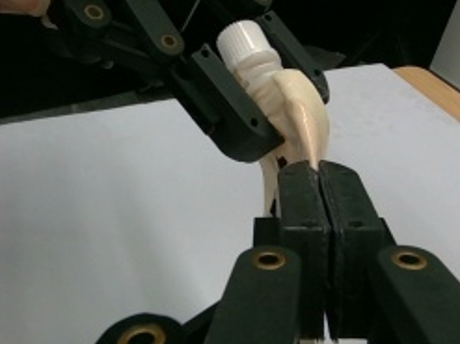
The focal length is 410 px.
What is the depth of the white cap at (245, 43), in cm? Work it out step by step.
Real span ≈ 1.7 cm
Edge pixels: (220, 50), (267, 39)
Span in pixels = √((267 - 220)² + (50 - 39)²) = 48 px
Depth = focal length · real span / span in pixels = 410 · 1.7 / 48 = 14.5 cm
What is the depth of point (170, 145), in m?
0.41
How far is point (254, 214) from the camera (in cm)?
35.5
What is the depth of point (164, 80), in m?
0.14
